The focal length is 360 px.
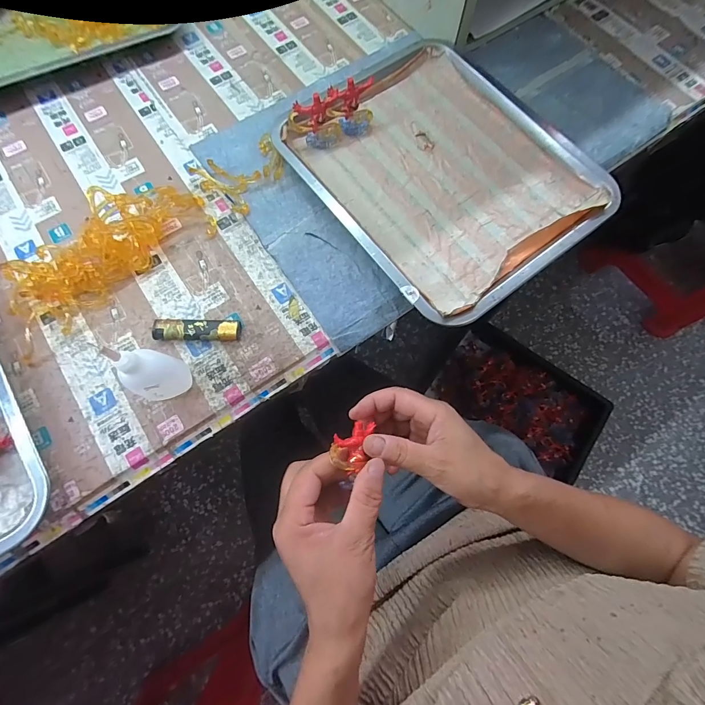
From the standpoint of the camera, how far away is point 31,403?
321 mm

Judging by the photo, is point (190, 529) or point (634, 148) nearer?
point (634, 148)

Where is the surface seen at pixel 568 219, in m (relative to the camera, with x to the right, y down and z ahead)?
(0.223, -0.137, 0.375)

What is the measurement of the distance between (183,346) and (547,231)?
1.232 feet

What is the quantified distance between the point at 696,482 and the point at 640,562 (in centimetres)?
96.1

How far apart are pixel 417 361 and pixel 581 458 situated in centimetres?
48.5

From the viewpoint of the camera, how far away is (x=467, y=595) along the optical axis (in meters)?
0.299

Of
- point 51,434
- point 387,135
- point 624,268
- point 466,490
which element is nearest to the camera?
point 466,490

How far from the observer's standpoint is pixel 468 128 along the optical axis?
42.5 cm

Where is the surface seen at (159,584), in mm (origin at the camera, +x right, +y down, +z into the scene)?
(-476, 573, 898)

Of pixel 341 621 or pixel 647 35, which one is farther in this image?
pixel 647 35

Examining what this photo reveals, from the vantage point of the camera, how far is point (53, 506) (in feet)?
0.971

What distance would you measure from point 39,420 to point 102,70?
1.386 feet

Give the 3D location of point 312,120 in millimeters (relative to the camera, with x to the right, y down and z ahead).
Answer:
(-42, -247, 387)

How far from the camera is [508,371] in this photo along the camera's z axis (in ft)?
3.224

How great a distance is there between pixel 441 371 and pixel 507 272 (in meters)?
0.708

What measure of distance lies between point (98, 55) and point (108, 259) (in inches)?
11.83

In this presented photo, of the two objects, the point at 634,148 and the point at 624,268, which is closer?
the point at 634,148

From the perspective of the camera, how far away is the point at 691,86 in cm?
45.7

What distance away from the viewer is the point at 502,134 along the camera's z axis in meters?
0.419

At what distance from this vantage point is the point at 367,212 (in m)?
0.387

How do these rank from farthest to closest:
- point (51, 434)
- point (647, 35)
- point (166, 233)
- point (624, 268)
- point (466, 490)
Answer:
point (624, 268)
point (647, 35)
point (166, 233)
point (51, 434)
point (466, 490)

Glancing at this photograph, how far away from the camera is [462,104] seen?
43.5 centimetres
